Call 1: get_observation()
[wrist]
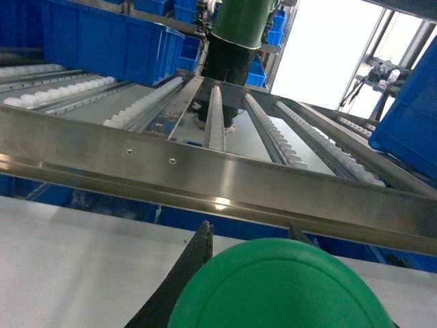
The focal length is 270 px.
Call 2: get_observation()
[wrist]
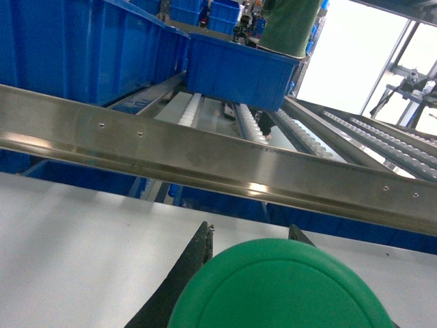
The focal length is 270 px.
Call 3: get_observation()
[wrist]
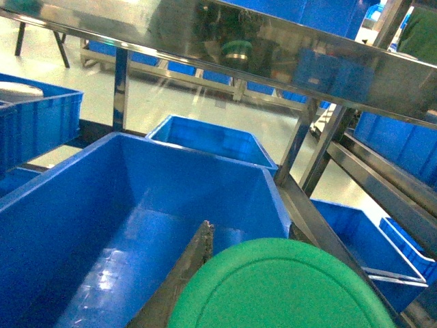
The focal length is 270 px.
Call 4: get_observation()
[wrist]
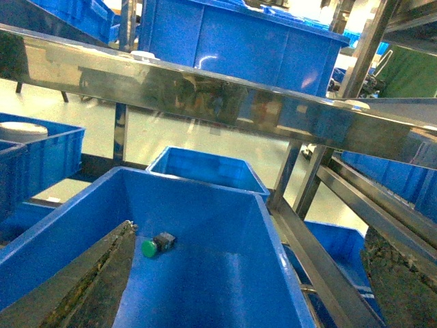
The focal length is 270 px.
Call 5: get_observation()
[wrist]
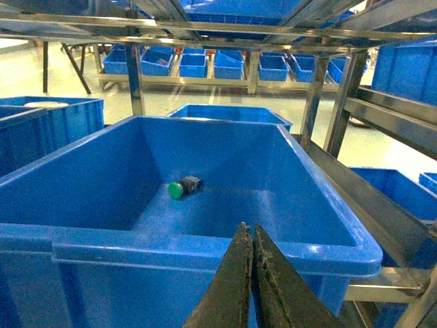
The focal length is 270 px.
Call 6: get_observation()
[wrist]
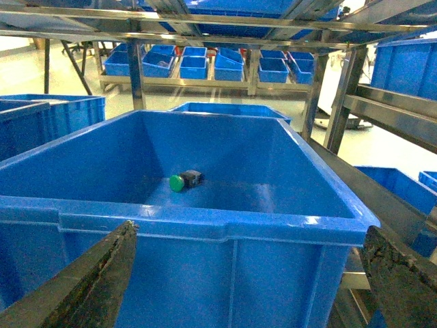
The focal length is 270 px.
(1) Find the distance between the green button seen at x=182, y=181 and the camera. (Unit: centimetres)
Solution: 61.6 cm
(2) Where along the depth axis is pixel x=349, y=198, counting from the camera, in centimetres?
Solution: 25.0 cm
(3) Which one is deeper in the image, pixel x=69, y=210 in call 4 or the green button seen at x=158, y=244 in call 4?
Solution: the green button seen at x=158, y=244 in call 4
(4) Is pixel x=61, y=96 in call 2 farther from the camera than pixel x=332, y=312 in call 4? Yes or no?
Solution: no
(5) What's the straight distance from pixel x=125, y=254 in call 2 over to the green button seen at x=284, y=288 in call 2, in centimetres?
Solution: 38.4 cm
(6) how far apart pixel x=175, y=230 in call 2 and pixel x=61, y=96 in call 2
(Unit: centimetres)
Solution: 27.3 cm
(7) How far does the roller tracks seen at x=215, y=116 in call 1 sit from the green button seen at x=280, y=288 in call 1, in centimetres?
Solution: 63.4 cm
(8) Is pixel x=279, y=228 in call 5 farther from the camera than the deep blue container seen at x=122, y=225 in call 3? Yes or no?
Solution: no
